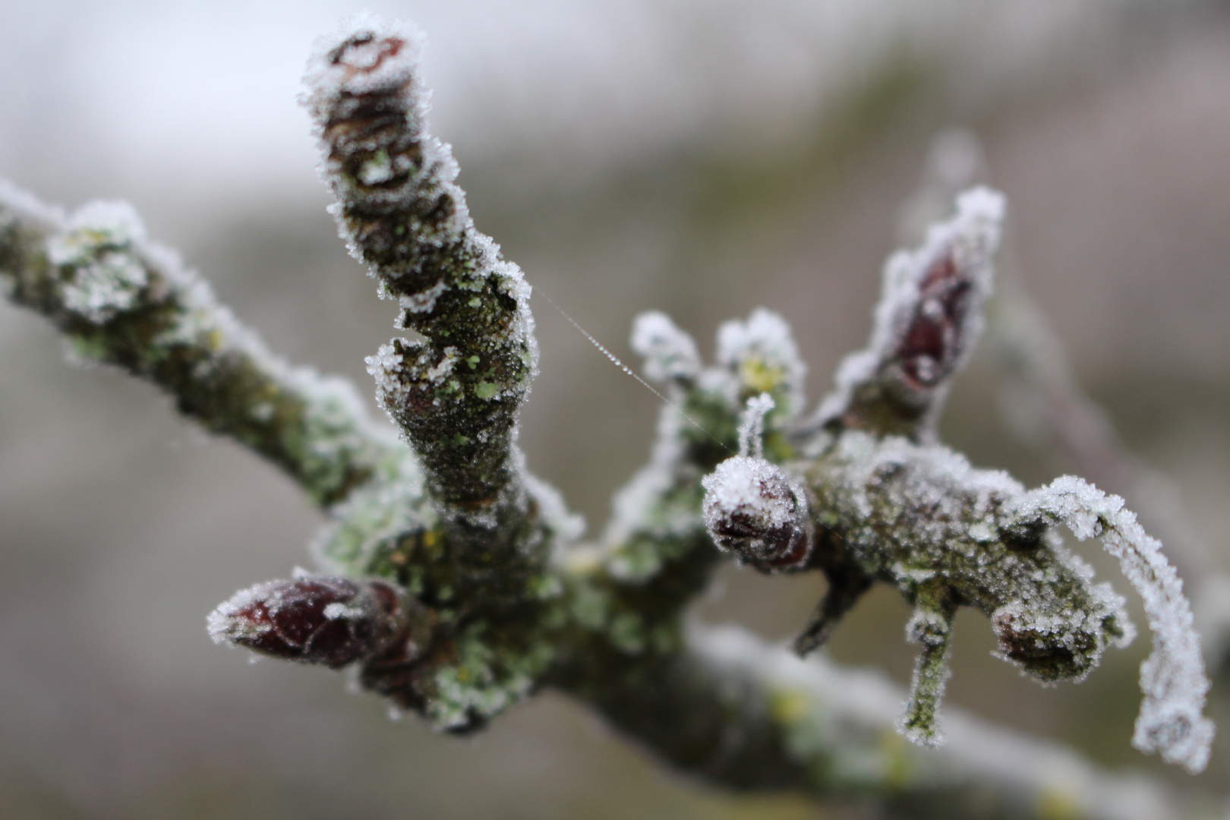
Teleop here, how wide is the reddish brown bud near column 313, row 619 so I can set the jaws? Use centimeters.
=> 0.4
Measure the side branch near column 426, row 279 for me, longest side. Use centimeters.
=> 2.2
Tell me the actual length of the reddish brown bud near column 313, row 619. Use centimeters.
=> 1.0
